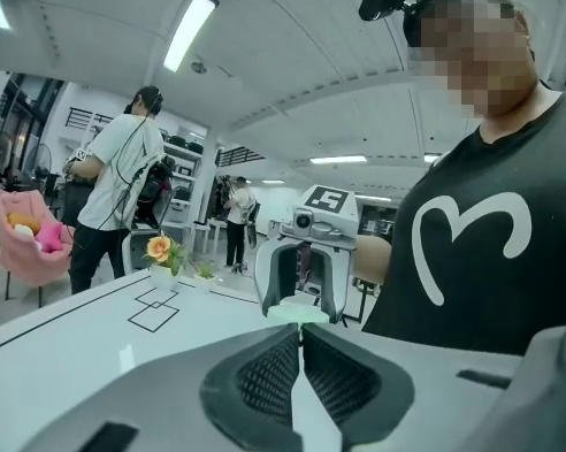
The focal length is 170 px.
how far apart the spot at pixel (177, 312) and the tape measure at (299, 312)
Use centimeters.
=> 35.0 cm
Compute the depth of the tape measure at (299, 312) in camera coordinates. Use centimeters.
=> 13.3 cm
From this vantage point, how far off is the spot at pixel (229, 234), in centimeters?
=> 309.5 cm
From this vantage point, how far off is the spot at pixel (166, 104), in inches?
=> 104.1 in
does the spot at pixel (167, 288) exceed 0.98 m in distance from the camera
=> no
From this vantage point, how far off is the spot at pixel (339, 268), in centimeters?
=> 17.7 cm
